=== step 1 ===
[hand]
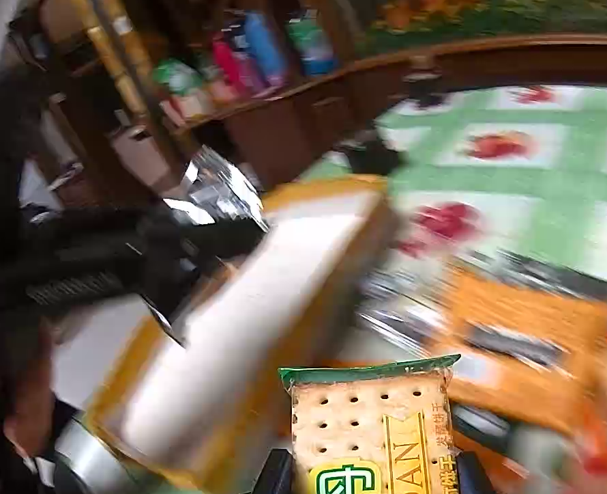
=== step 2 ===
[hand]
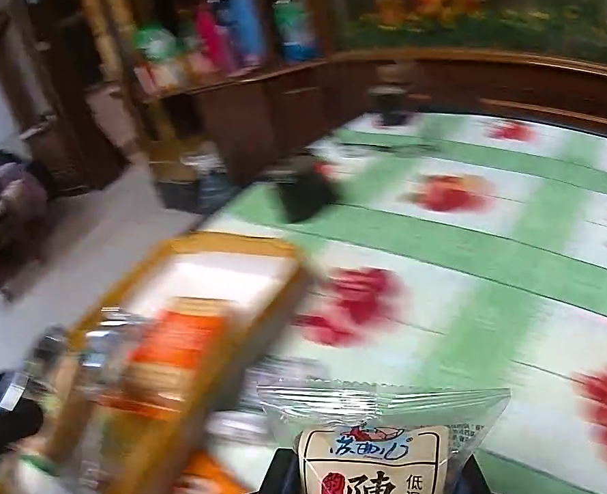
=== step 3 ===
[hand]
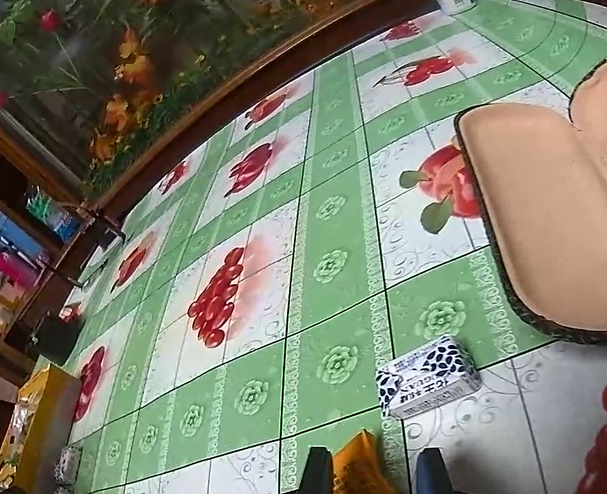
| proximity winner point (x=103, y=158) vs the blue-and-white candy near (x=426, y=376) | the blue-and-white candy near (x=426, y=376) |
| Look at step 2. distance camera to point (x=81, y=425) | 26 centimetres |
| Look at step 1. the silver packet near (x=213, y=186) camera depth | 23 centimetres |
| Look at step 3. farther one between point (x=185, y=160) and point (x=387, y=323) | point (x=185, y=160) |
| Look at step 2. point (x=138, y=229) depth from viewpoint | 249 centimetres |
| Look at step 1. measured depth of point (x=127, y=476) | 28 centimetres |
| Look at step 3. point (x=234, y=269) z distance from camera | 31 centimetres |
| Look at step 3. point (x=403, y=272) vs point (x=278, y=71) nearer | point (x=403, y=272) |
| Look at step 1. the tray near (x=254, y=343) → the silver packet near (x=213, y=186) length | 15 centimetres |
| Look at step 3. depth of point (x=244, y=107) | 129 centimetres |
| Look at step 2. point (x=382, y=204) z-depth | 44 centimetres |
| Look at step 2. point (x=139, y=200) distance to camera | 290 centimetres |
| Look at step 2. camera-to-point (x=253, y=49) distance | 158 centimetres |
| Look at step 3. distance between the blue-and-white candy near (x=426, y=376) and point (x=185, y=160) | 64 centimetres |
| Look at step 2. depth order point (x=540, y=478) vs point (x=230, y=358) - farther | point (x=230, y=358) |
